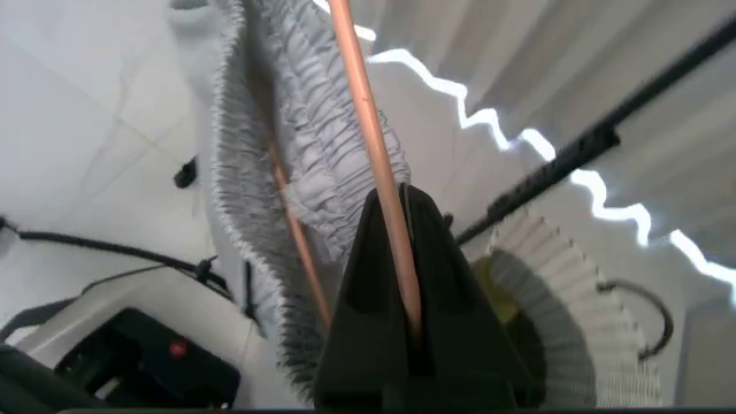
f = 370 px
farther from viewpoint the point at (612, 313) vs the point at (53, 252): point at (53, 252)
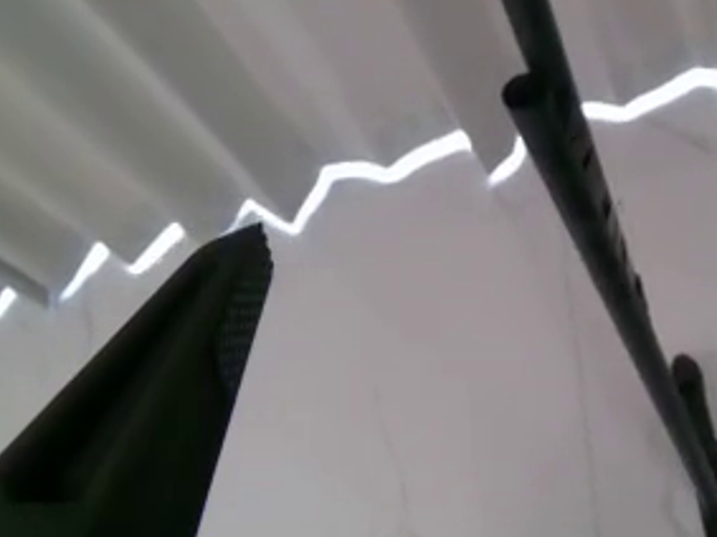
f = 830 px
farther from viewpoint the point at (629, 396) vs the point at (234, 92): point at (234, 92)
